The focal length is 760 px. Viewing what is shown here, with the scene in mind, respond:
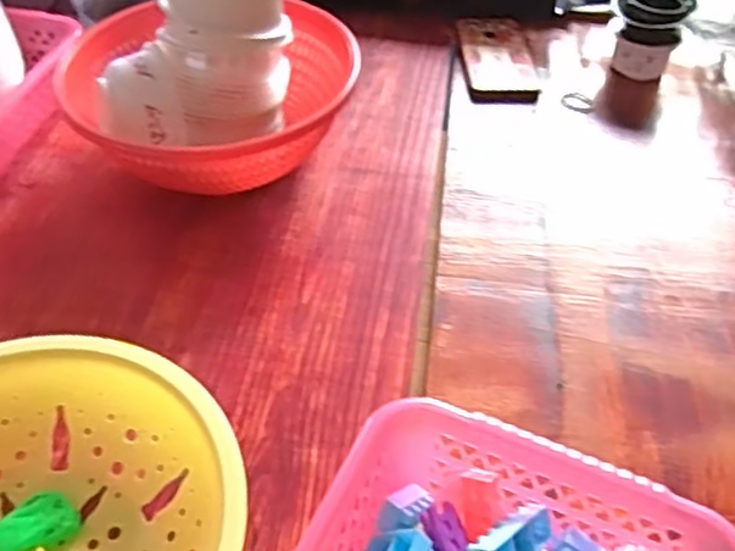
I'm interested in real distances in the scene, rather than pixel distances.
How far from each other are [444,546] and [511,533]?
0.121 ft

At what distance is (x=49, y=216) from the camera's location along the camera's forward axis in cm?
67.0

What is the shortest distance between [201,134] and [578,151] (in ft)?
1.179

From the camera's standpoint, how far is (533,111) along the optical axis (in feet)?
2.556

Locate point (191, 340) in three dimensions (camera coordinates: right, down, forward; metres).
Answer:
(-0.131, 0.049, 0.574)

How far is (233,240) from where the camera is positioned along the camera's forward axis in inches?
25.32

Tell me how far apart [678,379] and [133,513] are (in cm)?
38.5

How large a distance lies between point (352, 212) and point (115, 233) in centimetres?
20.6

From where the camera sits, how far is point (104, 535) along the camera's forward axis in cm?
47.6

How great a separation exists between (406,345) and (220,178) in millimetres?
204

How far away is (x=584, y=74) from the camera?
0.842 meters

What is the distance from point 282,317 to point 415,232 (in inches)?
5.57

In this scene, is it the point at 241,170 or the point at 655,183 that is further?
the point at 655,183

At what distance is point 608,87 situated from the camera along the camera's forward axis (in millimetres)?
821

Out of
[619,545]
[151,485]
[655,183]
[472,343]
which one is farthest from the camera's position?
[655,183]

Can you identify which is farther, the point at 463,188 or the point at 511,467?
the point at 463,188

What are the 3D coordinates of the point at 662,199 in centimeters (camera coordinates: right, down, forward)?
(26.9, -7.0, 67.9)

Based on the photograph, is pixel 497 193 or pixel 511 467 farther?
pixel 497 193

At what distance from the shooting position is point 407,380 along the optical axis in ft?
1.815

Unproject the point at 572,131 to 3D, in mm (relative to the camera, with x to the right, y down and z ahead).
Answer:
(209, -147, 759)

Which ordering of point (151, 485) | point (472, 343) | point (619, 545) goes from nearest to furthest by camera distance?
1. point (619, 545)
2. point (151, 485)
3. point (472, 343)

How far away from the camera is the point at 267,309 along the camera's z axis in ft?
1.949

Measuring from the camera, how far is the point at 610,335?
22.81 inches
